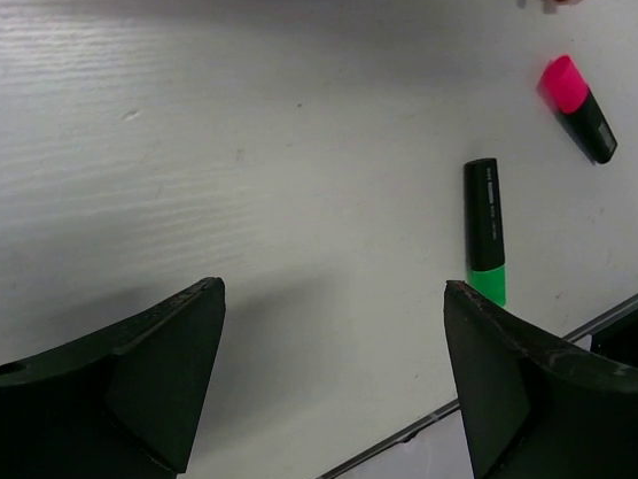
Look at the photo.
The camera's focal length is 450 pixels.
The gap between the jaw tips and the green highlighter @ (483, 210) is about 18 cm.
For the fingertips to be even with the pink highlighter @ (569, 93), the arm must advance 20 cm.
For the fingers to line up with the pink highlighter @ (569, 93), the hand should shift 16 cm right.
